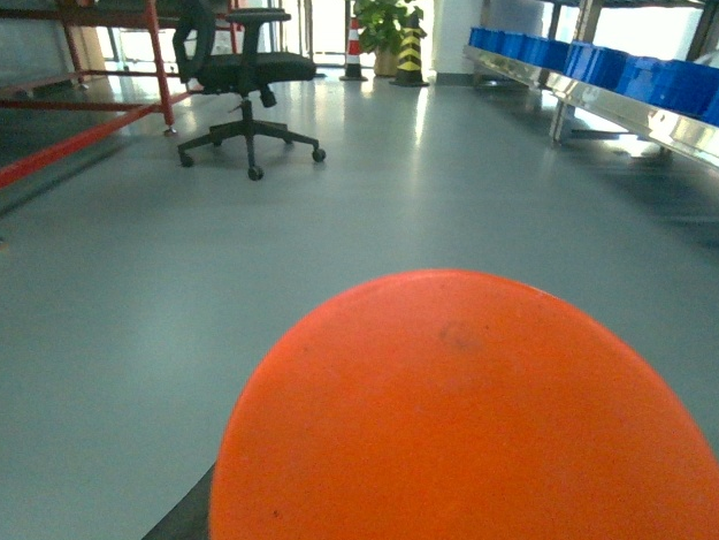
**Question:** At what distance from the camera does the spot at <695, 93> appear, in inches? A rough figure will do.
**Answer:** Somewhere near 60 in.

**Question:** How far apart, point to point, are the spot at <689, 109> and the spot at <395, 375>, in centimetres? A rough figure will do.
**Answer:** That's roughly 191 cm.

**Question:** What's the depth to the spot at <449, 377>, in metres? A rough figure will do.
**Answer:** The spot at <449, 377> sits about 0.09 m away.

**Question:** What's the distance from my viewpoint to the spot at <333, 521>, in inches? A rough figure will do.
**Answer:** 3 in, roughly.

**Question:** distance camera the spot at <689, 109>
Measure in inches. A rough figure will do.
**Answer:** The camera is 61 in from the spot at <689, 109>.

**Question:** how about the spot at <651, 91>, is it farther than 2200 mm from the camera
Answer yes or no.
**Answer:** No.

